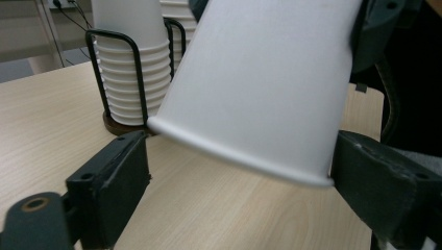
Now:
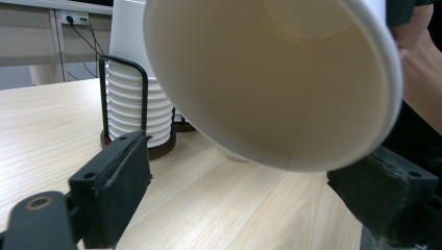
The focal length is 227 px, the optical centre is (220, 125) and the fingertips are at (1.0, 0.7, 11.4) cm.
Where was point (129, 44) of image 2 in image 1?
[114, 15]
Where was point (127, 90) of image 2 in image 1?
[120, 64]
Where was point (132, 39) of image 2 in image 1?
[116, 9]
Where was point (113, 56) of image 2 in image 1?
[98, 30]
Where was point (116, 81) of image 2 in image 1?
[107, 57]
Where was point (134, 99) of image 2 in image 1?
[129, 74]
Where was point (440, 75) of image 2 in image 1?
out of view
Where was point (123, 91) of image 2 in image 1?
[116, 66]
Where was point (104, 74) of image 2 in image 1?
[94, 52]
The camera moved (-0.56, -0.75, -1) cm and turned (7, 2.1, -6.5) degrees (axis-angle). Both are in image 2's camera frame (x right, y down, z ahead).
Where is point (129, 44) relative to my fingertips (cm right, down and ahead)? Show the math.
Same point in image 1: (114, 15)
Lens distortion: small
With the camera's turn undone = (114, 15) rotated by (-7, -2.1, 6.5) degrees = (121, 35)
Shift in y = 35 - 44 = -9 px, too small to triangulate
Depth ≈ 24.5 cm
Right of the camera = (x - centre x) · depth / focal length = (129 - 220) · 24.5 / 227 = -9.8 cm
Down from the camera = (y - centre y) · depth / focal length = (44 - 125) · 24.5 / 227 = -8.7 cm
From the fingertips = (right, down, depth) - fingertips = (-9.8, -8.7, 24.5) - (1.0, 0.7, 11.4) = (-10.8, -9.4, 13.1) cm
Between the fingers? no
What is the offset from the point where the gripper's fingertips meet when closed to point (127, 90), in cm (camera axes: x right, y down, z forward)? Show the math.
Same point in image 1: (120, 64)
Lens distortion: small
With the camera's turn undone = (120, 64) rotated by (-7, -2.1, 6.5) degrees = (119, 81)
Shift in y = 81 - 90 = -9 px, too small to triangulate
Depth ≈ 26.1 cm
Right of the camera = (x - centre x) · depth / focal length = (127 - 220) · 26.1 / 227 = -10.7 cm
Down from the camera = (y - centre y) · depth / focal length = (90 - 125) · 26.1 / 227 = -4.0 cm
From the fingertips = (right, down, depth) - fingertips = (-10.7, -4.0, 26.1) - (1.0, 0.7, 11.4) = (-11.7, -4.7, 14.7) cm
Between the fingers? no
